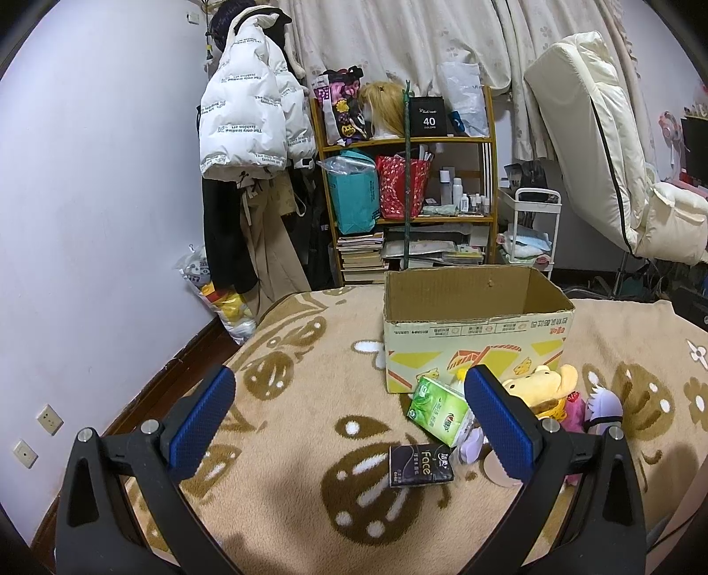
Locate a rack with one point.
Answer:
[442,220]

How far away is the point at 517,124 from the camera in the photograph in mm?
883

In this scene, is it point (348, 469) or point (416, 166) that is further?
point (416, 166)

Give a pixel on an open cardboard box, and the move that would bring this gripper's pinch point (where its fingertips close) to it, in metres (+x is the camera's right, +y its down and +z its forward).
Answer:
(474, 341), offset (0.137, 0.024, 0.146)

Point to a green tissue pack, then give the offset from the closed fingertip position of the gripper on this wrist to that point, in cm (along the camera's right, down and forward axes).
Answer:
(438, 409), offset (9.2, 9.1, 12.2)

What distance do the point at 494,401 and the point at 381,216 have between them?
1.06 metres

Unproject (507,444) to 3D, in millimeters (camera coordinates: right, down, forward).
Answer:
(48, 48, 63)

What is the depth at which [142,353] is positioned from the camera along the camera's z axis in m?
0.85

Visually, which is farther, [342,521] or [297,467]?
[297,467]

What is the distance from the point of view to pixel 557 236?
3.722 feet

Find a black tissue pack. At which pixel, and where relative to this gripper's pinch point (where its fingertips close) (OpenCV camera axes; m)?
[421,465], offset (0.070, 0.140, 0.093)

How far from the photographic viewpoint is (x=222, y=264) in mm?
979

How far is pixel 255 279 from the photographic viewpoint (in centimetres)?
108.9

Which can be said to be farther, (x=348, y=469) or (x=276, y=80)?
(x=276, y=80)

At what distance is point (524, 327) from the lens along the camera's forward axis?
260 millimetres

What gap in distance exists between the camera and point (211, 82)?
0.62 meters

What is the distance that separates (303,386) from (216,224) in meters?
0.81

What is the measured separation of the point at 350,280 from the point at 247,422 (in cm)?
92.4

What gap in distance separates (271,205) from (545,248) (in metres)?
1.09

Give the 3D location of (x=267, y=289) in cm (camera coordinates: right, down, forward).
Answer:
(-36.3, 0.4, 116.2)

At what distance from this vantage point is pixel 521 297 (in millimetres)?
390

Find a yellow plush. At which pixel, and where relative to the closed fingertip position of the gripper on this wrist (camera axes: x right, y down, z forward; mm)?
(538, 387), offset (208, 75, 105)
